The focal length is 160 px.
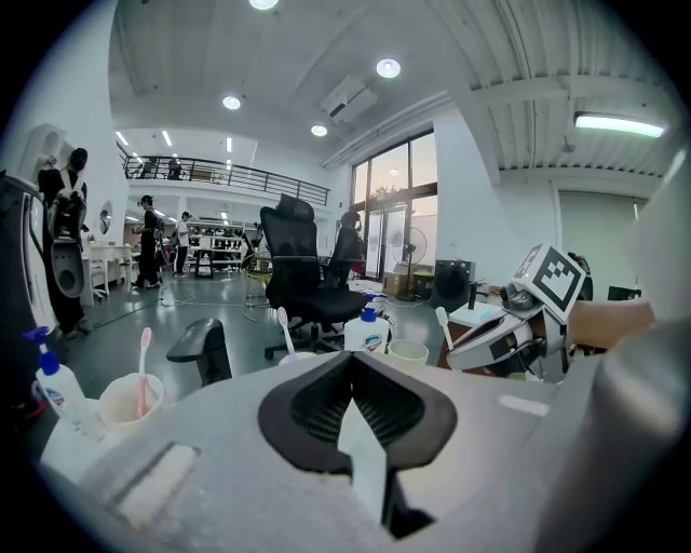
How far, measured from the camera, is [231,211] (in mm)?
4433

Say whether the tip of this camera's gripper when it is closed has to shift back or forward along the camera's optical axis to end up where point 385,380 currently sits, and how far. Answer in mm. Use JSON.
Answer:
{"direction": "back", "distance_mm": 39}

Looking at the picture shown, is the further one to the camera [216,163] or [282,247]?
[216,163]

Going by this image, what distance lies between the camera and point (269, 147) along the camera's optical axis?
4.42m

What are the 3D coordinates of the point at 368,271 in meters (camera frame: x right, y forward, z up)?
(0.628, 4.892, 0.022)

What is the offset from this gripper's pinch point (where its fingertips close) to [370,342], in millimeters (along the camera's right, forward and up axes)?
(34, 176, -77)

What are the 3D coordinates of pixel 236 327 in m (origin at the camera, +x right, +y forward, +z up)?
(-1.066, 1.352, -0.535)

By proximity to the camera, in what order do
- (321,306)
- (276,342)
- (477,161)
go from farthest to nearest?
(477,161) > (276,342) > (321,306)

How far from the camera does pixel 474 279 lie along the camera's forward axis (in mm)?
2336

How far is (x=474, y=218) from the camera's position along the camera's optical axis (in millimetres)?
2528

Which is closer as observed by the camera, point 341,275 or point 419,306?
point 341,275

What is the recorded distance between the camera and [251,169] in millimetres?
4285

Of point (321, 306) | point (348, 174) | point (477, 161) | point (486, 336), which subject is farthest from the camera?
point (348, 174)

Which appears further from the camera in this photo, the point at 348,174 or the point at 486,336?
the point at 348,174

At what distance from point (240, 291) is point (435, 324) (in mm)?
3113

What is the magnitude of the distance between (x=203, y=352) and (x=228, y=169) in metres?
6.23

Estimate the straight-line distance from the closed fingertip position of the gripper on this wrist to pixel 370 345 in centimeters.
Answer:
19.7

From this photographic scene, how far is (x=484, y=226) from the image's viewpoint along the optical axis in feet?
7.88

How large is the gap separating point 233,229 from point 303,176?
3.09m

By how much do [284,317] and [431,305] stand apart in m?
2.90

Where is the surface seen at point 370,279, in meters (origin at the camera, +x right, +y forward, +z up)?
(0.676, 4.770, -0.202)

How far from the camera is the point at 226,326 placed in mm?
1328

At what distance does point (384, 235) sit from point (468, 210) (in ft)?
7.57

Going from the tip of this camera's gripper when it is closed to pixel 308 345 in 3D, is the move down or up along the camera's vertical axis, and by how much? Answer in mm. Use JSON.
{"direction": "down", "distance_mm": 439}

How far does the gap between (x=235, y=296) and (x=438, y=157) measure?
4.83 metres

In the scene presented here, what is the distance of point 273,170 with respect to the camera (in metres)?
4.76

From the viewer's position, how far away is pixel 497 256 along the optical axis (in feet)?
7.40
